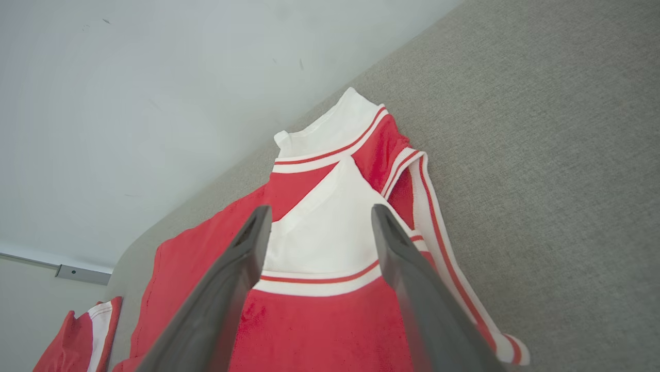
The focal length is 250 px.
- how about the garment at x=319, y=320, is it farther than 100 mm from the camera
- yes
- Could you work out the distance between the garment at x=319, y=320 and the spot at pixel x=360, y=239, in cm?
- 6.8 cm
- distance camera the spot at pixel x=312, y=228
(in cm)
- 23.0 cm
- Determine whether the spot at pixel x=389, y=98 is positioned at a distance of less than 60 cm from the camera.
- yes
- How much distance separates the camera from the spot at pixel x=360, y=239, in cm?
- 19.4 cm
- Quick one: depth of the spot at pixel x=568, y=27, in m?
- 0.188 m
